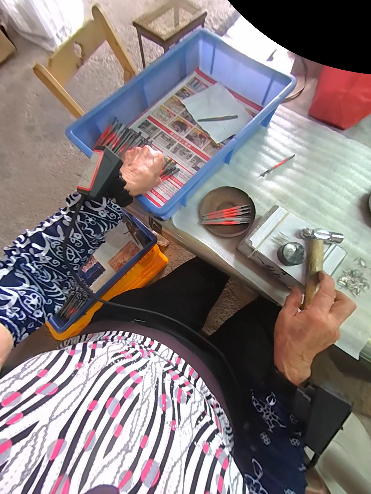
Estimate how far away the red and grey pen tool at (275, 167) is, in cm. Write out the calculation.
Opposite edges: (259, 177), (295, 154)
Physical size across the line of sight ≈ 9.8 cm
Size in pixels = sqrt((295 - 259)^2 + (177 - 154)^2) = 43 px
Focal length ≈ 170 px
Depth = focal length * physical size / size in pixels = 170 * 9.8 / 43 = 38.7 cm
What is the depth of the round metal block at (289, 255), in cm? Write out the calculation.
Opposite edges: (276, 254), (306, 254)
Physical size across the line of sight ≈ 4.9 cm
Size in pixels = 306 - 276 = 30 px
Depth = focal length * physical size / size in pixels = 170 * 4.9 / 30 = 27.8 cm
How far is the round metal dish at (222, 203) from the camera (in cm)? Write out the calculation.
Opposite edges: (197, 212), (255, 212)
Physical size across the line of sight ≈ 12.5 cm
Size in pixels = 255 - 197 = 58 px
Depth = focal length * physical size / size in pixels = 170 * 12.5 / 58 = 36.6 cm
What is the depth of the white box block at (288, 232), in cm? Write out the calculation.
Opposite edges: (258, 221), (332, 275)
Physical size across the line of sight ≈ 17.3 cm
Size in pixels = sqrt((332 - 258)^2 + (275 - 221)^2) = 92 px
Depth = focal length * physical size / size in pixels = 170 * 17.3 / 92 = 32.0 cm
